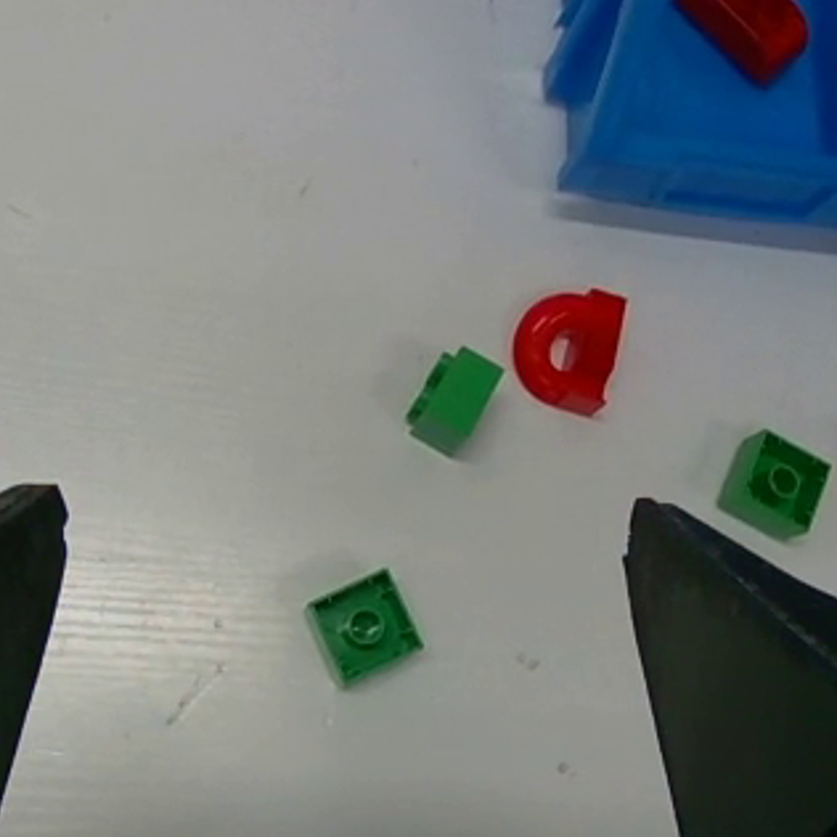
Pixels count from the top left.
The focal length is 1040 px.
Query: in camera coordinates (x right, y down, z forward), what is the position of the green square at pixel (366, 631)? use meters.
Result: (-0.005, 0.083, 0.378)
